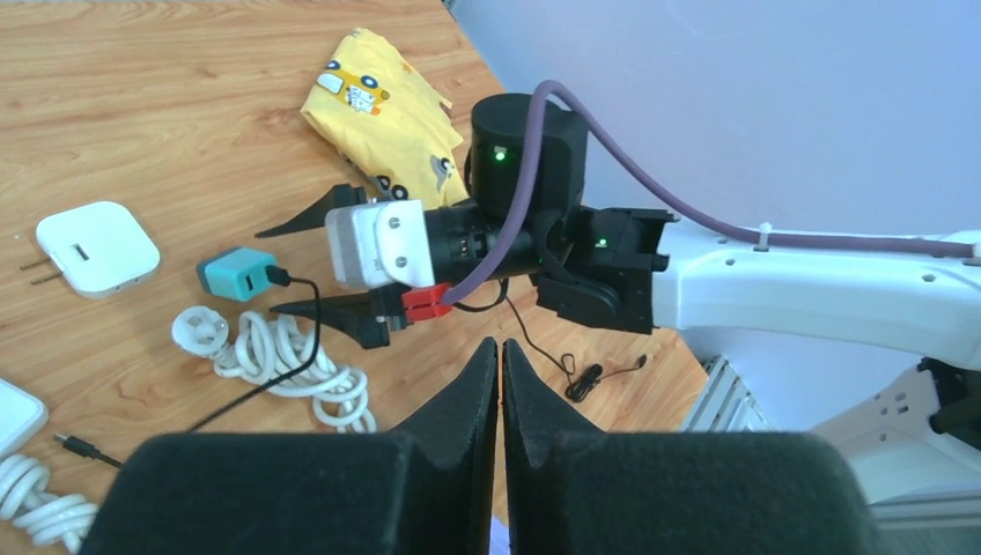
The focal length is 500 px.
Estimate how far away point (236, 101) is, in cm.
48.5
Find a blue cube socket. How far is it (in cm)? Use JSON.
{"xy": [233, 278], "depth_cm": 35.5}
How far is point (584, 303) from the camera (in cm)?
31.9
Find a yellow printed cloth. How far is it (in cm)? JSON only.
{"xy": [376, 110], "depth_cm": 52.8}
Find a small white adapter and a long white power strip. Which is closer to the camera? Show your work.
Small white adapter: at (93, 239), depth: about 35.4 cm
Long white power strip: at (52, 517), depth: about 27.8 cm
Depths: 27.8 < 35.4
Closer to the camera: long white power strip
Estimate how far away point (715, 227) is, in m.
0.31
